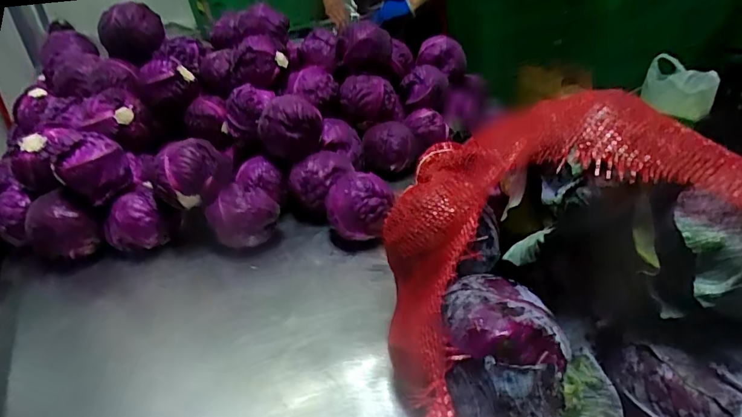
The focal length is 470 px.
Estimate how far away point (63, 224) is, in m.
0.80
